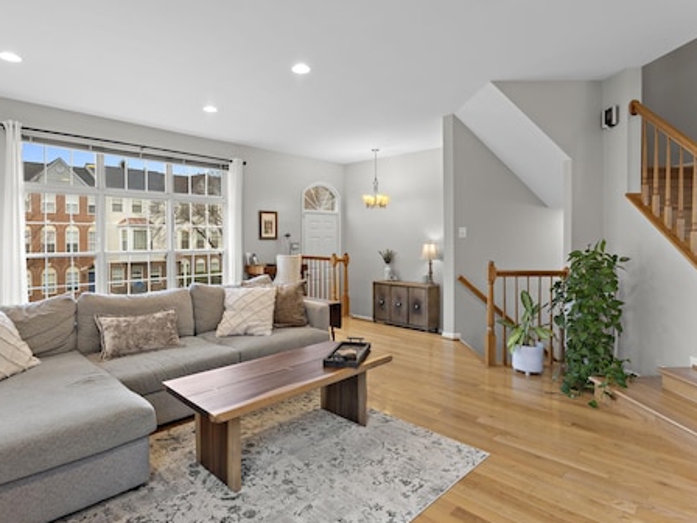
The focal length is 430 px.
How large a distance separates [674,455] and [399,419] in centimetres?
151

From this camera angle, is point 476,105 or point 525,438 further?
point 476,105

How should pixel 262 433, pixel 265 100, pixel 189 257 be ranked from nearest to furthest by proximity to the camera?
1. pixel 262 433
2. pixel 265 100
3. pixel 189 257

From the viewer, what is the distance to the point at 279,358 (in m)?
2.75

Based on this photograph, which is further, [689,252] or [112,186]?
[112,186]

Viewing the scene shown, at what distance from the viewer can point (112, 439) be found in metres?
1.92

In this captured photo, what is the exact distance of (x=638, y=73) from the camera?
3655 mm

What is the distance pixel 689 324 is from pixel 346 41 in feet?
10.5

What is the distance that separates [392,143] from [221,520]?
509cm

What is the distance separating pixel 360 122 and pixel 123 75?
2.50 m

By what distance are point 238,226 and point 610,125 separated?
4.32 m

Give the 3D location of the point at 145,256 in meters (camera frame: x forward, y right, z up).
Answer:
(5.05, -2.48, 0.08)

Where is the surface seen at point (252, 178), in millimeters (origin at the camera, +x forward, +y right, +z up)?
(6021, -1397, 1212)

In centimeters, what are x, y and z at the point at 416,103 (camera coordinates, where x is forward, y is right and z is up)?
(431, 68, 162)

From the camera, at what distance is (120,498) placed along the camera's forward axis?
1983 millimetres

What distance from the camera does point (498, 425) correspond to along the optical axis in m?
2.81

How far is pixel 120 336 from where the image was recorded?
284 cm

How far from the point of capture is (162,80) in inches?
138

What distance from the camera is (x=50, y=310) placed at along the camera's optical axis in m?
2.76

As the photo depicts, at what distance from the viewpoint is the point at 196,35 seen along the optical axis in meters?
2.77

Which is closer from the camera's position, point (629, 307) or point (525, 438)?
point (525, 438)

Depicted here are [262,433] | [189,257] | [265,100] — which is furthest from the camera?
[189,257]

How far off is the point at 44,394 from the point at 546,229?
5.22 meters
